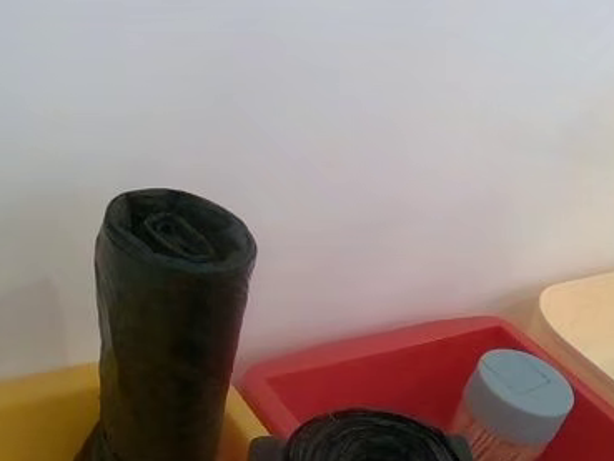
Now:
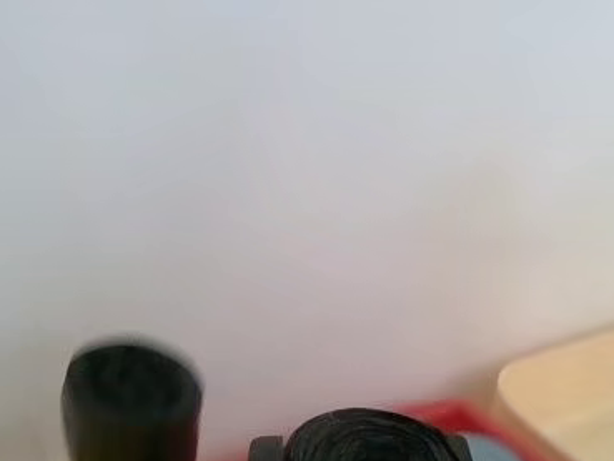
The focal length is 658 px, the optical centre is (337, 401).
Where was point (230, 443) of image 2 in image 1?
[269, 338]
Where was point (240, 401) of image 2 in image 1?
[277, 291]
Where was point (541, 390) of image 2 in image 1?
[578, 319]
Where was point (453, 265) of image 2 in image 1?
[509, 166]
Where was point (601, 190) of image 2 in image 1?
out of view
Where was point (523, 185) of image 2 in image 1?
[592, 82]
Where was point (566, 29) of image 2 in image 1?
out of view
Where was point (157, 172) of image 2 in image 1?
out of view
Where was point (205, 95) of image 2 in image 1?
out of view
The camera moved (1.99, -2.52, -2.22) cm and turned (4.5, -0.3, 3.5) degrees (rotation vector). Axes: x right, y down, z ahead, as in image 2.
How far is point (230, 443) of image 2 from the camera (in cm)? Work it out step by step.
Same point in image 1: (269, 338)
Lens distortion: small
Without the rotation = (269, 338) rotated by (-4.5, 0.3, -3.5) degrees = (271, 394)
Disparity in y = 394 − 443 = -49 px
Pixels from centre = 394 − 401 = -7 px
Depth = (focal length × move down − pixels from centre × move ahead) / disparity = (658 × (-2.52) − (-7) × (-2.22)) / (-49) = (-1658.16 − 15.54) / (-49) = -1673.7 / (-49) = 34.2 cm
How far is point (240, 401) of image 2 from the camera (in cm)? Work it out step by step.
Same point in image 1: (277, 291)
Lens distortion: small
Without the rotation = (277, 291) rotated by (-4.5, 0.3, -3.5) degrees = (276, 347)
Disparity in y = 347 − 401 = -54 px
Pixels from centre = 347 − 401 = -54 px
Depth = (focal length × move down − pixels from centre × move ahead) / disparity = (658 × (-2.52) − (-54) × (-2.22)) / (-54) = (-1658.16 − 119.88) / (-54) = -1778.04 / (-54) = 32.9 cm
